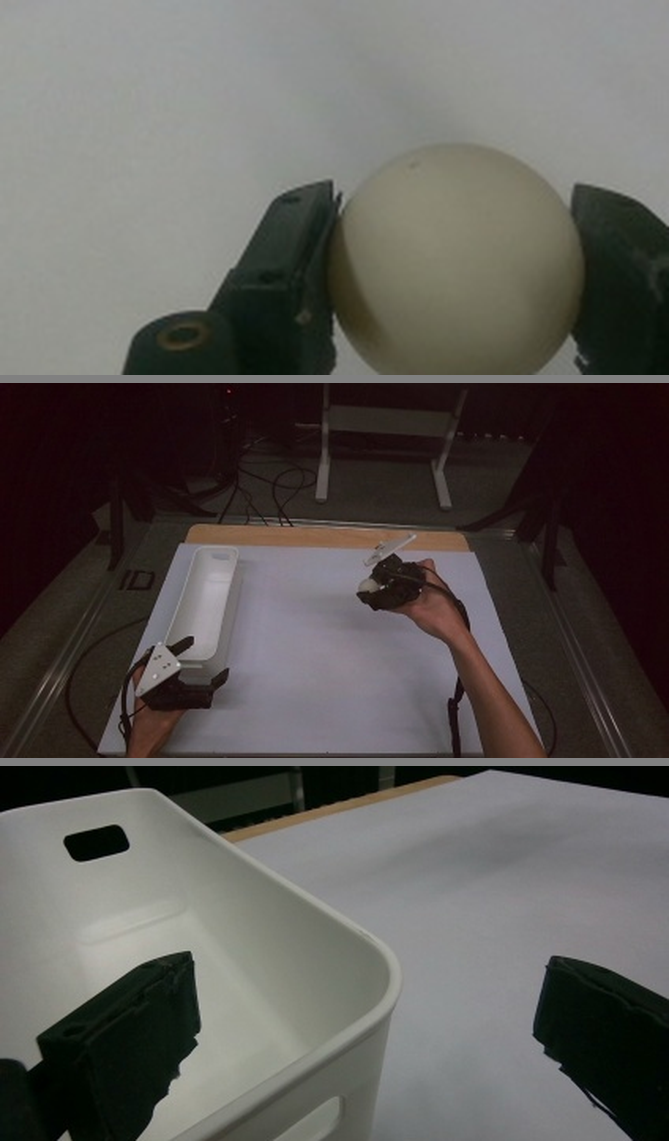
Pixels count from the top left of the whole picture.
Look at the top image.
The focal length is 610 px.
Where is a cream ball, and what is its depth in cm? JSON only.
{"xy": [451, 269], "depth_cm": 8.2}
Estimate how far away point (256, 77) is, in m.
0.291
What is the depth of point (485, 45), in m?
0.317
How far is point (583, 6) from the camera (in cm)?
33.6
